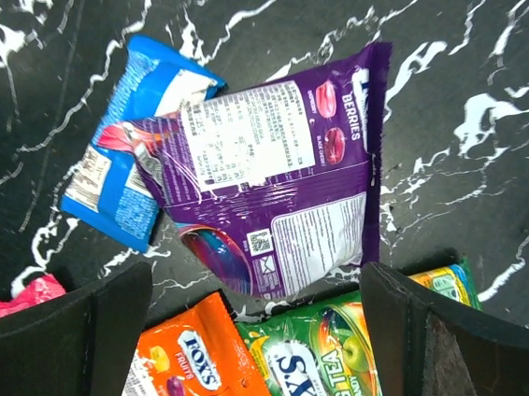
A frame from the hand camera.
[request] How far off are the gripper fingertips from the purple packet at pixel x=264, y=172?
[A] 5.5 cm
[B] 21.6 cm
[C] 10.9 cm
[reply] A
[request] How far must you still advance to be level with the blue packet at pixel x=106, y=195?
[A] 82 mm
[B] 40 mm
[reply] A
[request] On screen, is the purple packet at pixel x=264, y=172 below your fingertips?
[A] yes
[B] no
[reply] B
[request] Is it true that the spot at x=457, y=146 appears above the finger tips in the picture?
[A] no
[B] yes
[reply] B
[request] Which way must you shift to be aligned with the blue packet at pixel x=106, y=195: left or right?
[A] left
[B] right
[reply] A
